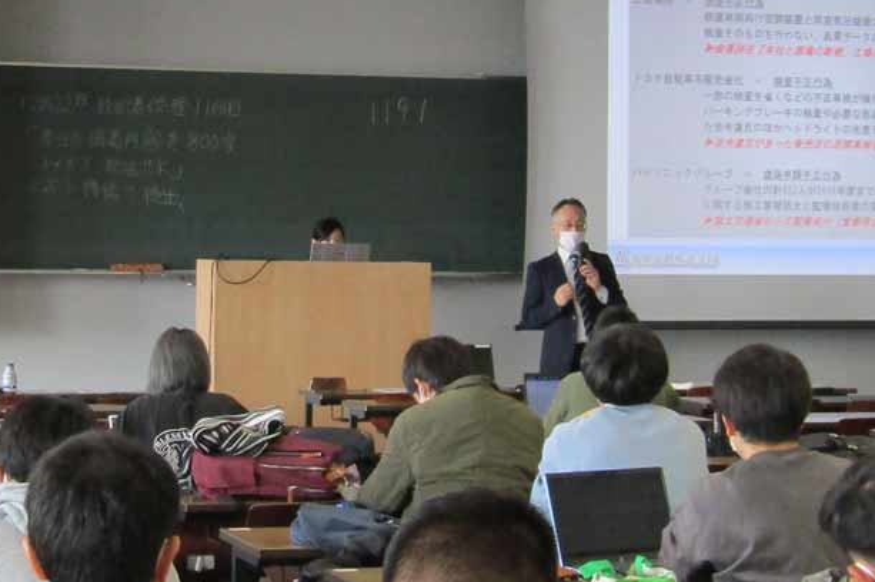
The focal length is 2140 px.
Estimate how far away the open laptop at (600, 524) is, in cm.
490.6
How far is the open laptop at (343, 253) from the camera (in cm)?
1004.7
